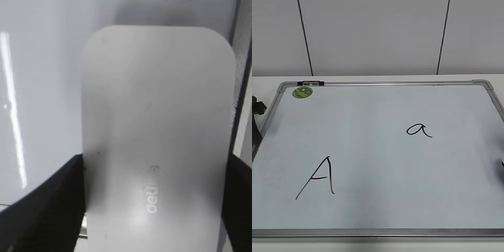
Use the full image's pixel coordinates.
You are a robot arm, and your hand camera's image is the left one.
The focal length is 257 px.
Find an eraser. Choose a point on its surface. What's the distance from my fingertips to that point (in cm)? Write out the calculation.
Where the fingertips would meet: at (152, 170), depth ≈ 12.1 cm
Eraser: at (156, 104), depth ≈ 10.5 cm
Forward = object depth − fingertip depth = 10.5 − 12.1 = -1.6 cm
Right of the fingertips ≈ 0.2 cm
Down from the fingertips ≈ -3.0 cm
Distance = √(forward² + right² + down²) = √((-1.6)² + 0.2² + (-3.0)²) = 3.4 cm
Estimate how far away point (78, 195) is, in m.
0.10
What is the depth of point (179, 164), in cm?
10.9
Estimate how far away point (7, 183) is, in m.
0.19
